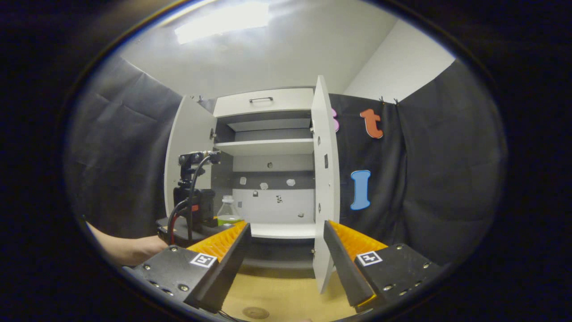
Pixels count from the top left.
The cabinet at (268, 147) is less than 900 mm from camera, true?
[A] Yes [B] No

A

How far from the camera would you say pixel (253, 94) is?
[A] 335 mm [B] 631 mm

B

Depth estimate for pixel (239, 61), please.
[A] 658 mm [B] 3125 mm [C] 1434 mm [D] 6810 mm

C

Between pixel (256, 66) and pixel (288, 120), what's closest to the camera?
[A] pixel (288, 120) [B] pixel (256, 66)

A

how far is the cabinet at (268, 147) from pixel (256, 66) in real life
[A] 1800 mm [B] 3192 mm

A

